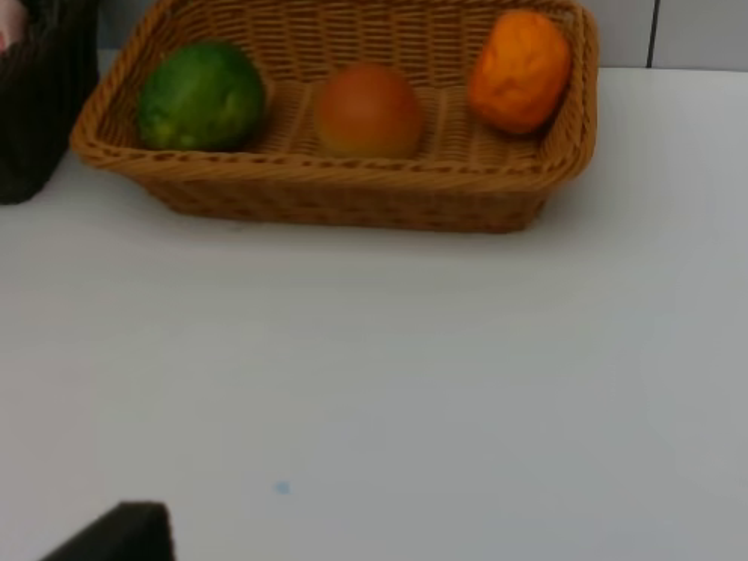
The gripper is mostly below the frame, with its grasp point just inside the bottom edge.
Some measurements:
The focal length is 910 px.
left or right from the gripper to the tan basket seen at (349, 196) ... left
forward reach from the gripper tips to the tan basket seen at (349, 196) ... 16.2 in
